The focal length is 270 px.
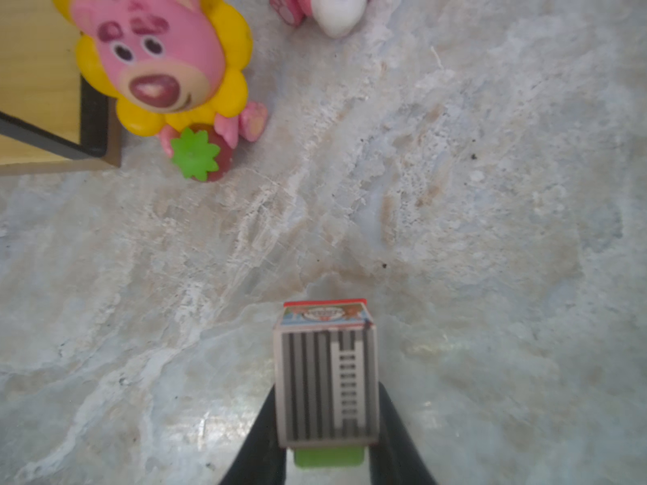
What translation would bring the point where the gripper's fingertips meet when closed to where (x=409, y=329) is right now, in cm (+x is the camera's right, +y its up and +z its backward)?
(3.6, 1.5, -2.2)

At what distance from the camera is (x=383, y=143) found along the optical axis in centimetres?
12.1

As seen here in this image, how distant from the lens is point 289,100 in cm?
12.6

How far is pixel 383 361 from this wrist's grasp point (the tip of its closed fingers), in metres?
0.03

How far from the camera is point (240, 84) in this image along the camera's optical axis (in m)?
0.10

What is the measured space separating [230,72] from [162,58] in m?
0.02

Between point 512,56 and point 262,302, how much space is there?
0.15 m

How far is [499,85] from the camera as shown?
0.387ft

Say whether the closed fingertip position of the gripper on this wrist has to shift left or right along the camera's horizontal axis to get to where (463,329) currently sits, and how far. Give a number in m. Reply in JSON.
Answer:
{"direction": "right", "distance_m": 0.059}

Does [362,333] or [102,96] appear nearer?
[362,333]

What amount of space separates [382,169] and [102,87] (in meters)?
0.11

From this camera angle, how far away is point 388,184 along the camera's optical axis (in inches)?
4.72

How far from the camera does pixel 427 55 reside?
121mm

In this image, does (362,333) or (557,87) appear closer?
(362,333)

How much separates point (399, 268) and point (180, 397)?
11.1cm

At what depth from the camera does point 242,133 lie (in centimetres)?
11.7

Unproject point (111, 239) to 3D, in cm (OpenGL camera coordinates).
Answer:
(-9.9, 0.1, -12.9)

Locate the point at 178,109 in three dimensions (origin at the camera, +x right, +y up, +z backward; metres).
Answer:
(-0.049, 0.043, -0.093)

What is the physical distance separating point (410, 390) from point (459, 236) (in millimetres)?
65

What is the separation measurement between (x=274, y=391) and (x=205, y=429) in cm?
6.2

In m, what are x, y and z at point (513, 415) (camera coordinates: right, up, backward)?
(0.078, -0.067, -0.111)

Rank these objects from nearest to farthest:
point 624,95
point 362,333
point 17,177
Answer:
point 362,333 < point 624,95 < point 17,177

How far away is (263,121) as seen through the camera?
0.12 meters

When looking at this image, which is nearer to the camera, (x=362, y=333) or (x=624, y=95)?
(x=362, y=333)

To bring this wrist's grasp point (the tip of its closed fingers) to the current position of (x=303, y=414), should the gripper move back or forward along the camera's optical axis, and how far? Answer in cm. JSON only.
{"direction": "back", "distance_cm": 2.6}

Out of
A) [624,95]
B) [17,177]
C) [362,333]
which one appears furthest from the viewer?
[17,177]

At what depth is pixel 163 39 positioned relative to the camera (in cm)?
7.8
